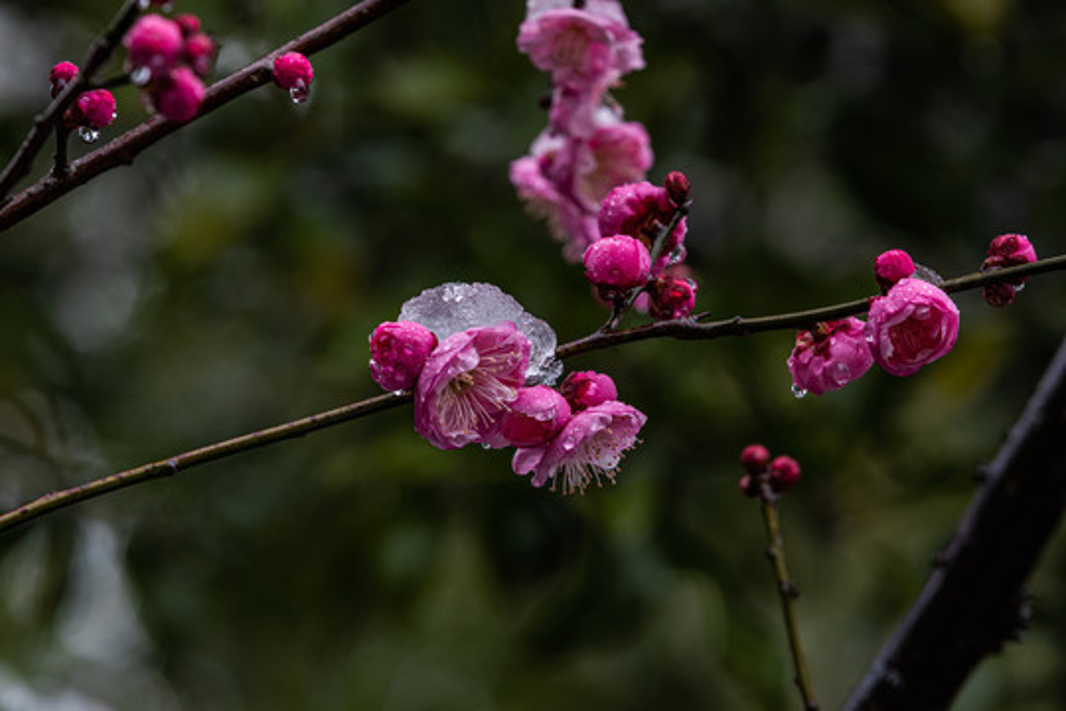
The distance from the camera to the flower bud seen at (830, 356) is 0.294 metres.
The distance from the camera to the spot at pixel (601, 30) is 0.378 metres.
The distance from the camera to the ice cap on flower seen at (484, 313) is 0.298 metres.
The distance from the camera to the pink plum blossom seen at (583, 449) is 0.324 metres.
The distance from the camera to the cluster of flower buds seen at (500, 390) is 0.303 metres.
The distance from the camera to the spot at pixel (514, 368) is 0.298 metres.
